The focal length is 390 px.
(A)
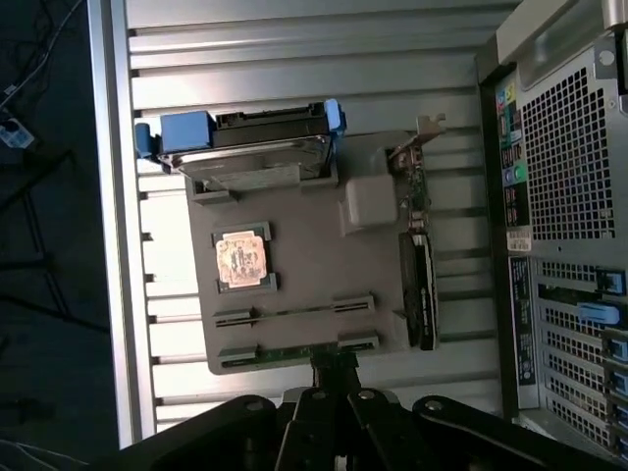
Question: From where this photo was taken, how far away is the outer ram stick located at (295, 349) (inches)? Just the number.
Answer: 14.3

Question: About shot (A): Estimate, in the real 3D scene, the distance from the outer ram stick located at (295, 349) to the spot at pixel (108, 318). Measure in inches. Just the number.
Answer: 41.4

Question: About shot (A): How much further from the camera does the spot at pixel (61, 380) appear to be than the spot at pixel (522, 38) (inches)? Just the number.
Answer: 36.6

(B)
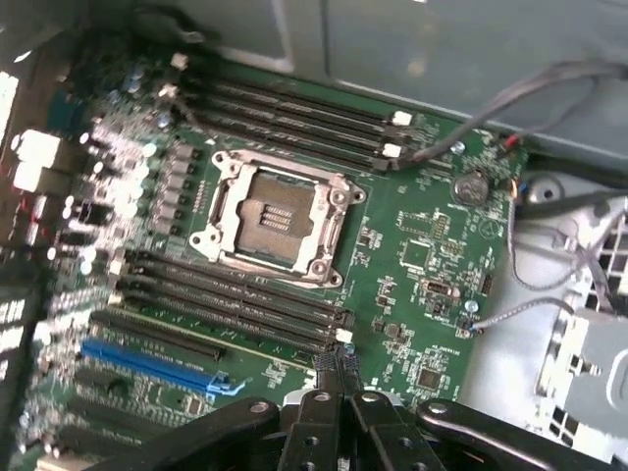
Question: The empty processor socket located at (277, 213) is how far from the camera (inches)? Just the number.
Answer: 9.9

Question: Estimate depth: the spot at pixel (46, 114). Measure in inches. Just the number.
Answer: 9.8

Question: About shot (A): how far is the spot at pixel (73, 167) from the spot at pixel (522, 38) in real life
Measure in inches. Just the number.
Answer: 51.2

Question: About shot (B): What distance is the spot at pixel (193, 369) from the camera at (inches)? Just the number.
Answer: 10.1

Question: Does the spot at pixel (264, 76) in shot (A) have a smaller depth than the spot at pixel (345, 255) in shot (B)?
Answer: no

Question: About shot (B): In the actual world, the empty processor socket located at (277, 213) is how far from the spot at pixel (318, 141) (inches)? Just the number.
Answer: 2.1

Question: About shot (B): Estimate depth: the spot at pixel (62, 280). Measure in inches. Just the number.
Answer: 10.3

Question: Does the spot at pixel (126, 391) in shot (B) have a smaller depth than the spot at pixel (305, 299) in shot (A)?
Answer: yes

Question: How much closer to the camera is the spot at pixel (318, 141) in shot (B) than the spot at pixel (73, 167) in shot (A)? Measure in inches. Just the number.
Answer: 37.7

